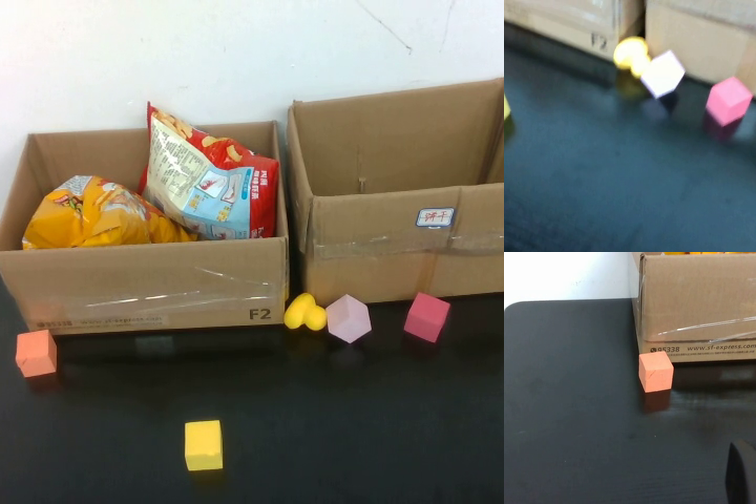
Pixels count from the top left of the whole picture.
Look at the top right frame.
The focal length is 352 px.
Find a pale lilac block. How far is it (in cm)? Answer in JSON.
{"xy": [662, 73], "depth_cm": 46.4}
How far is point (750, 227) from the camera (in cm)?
36.7
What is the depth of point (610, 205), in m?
0.373
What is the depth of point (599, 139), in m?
0.423
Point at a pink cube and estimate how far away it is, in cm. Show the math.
Location: (728, 99)
Edges: (709, 115), (746, 86)
Apparent size = √((746 - 709)² + (115 - 86)²) = 47 px
Physical size ≈ 5.7 cm
Distance from the camera = focal length · physical size / apparent size = 352 · 5.7 / 47 = 42.7 cm
